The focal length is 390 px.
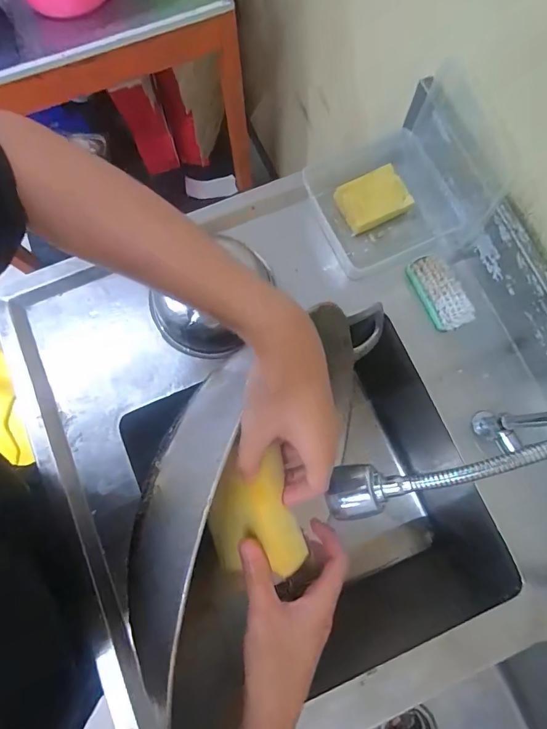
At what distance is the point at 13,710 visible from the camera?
16.70 inches

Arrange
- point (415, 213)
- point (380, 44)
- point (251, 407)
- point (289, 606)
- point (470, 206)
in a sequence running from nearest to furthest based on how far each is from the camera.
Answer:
point (251, 407) < point (289, 606) < point (470, 206) < point (415, 213) < point (380, 44)

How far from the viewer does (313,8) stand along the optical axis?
1187 millimetres

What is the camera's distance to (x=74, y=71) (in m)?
0.753

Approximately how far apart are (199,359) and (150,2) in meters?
0.739

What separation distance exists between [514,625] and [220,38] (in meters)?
1.150

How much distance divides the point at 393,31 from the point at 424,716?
1845mm

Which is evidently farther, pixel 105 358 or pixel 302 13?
pixel 302 13

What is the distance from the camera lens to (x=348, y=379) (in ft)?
2.360

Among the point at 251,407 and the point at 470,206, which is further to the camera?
the point at 470,206

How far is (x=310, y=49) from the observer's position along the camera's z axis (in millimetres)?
1321

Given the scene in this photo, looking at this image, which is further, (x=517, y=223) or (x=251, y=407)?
(x=517, y=223)

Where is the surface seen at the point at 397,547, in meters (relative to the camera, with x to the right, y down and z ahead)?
(0.260, 0.385, 0.824)

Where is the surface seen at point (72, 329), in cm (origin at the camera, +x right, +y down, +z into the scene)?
(-31.9, -5.5, 62.2)

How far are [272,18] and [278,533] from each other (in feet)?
5.018

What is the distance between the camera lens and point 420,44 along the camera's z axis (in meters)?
1.316

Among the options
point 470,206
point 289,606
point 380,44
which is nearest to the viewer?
point 289,606

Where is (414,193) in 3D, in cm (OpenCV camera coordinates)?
(24.1, -29.1, 66.7)

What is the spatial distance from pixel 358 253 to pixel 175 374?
354 mm

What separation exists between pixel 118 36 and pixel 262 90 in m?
0.818

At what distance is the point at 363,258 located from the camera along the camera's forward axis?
2.114ft

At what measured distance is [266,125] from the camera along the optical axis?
1.525 meters

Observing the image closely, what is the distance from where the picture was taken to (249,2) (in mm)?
1193
